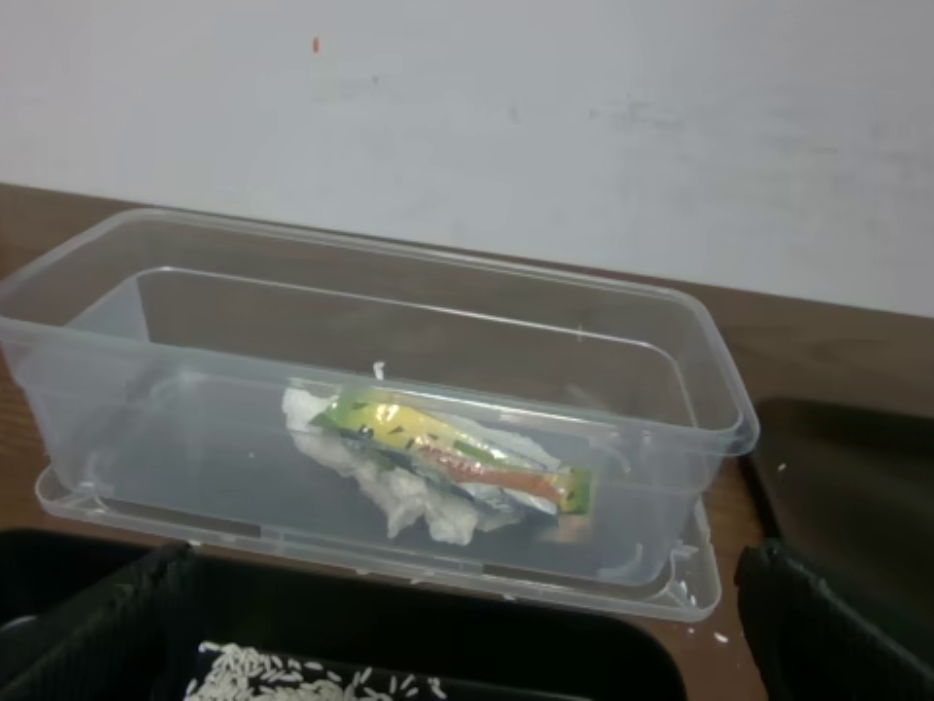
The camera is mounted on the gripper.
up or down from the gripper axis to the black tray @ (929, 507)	Down.
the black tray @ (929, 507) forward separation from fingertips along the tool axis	22.3 centimeters.
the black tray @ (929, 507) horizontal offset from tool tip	Right 27.3 centimeters.
